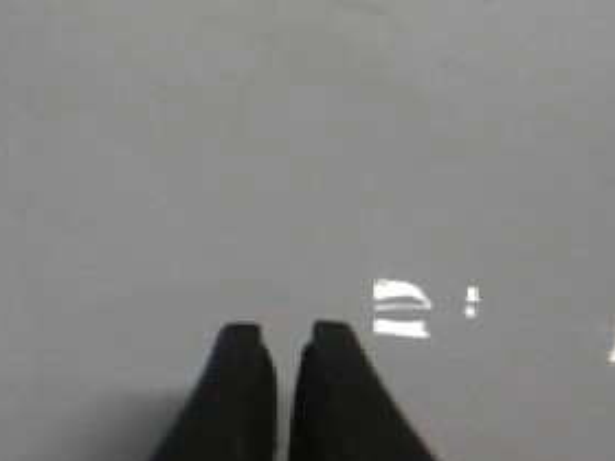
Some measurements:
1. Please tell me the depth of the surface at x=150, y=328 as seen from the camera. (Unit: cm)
14.6 centimeters from the camera.
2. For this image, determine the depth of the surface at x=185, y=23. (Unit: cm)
About 14.6 centimeters from the camera.
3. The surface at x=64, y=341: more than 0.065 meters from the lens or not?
yes
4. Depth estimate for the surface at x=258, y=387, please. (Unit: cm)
That's 10.0 centimeters.
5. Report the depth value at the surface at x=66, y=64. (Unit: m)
Close to 0.146 meters.
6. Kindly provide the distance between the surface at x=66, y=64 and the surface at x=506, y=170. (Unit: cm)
About 6.1 centimeters apart.
